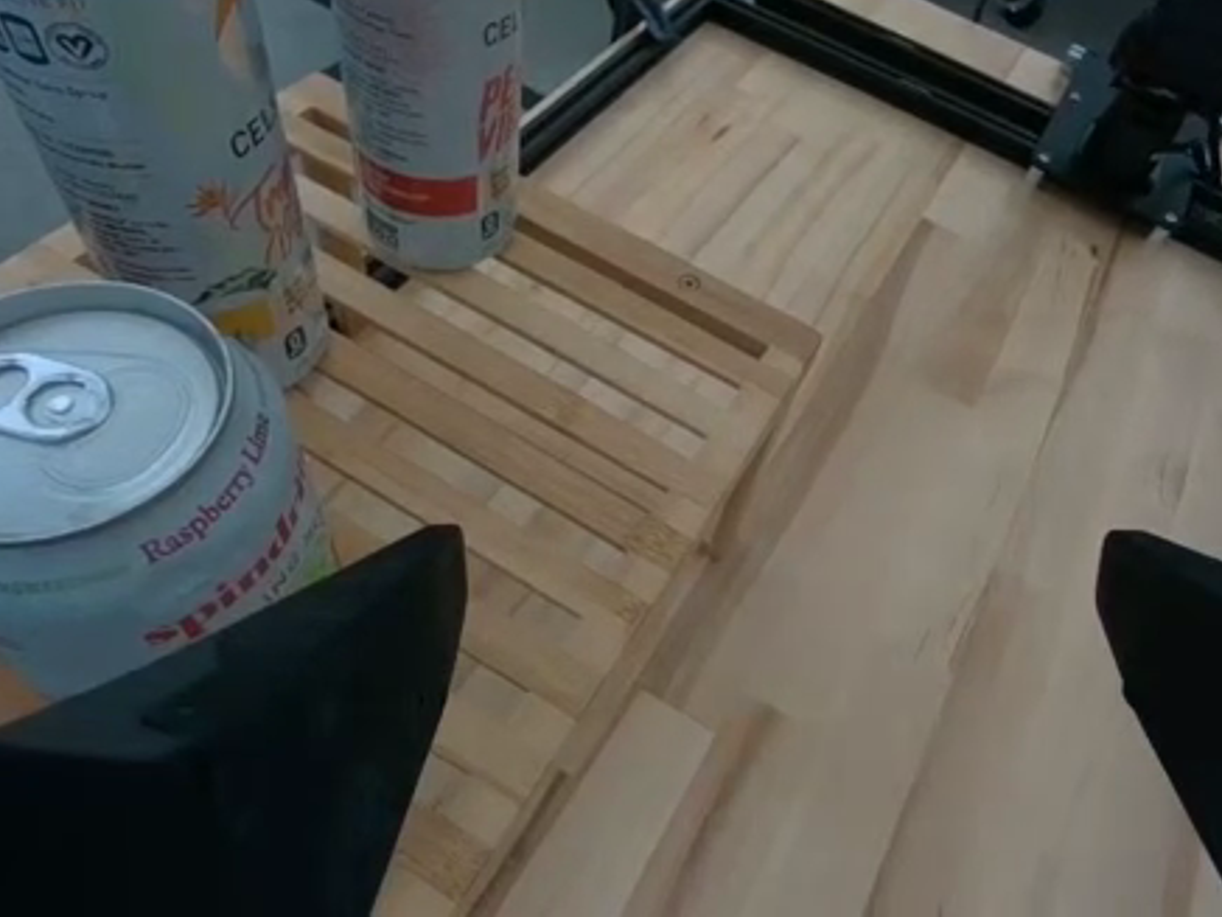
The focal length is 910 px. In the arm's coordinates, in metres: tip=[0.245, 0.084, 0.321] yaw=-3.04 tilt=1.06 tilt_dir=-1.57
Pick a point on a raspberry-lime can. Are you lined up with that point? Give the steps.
Raspberry-lime can: pixel (82, 508)
Going straight down, the gripper lands: below the picture
Gap right in the picture ~ -0.105 m
Gap up in the picture ~ 0.025 m
Picture right, in the arm's axes = (cos(yaw), sin(yaw)) = (cos(-3.04), sin(-3.04)) = (-0.995, -0.101)
Picture up, in the arm's axes = (-sin(yaw), cos(yaw)) = (0.101, -0.995)
Move = gap right * picture right + gap up * picture up = -0.105 * (-0.995, -0.101) + 0.025 * (0.101, -0.995) = (0.107, -0.014) m
Goal = tip + move = (0.245, 0.084) + (0.107, -0.014) = (0.352, 0.070) m
Length of the move = sqrt(0.107**2 + (-0.014)**2) = 0.108 m
Lined up (within 0.02 m)? 0.108 >= 0.02, so no
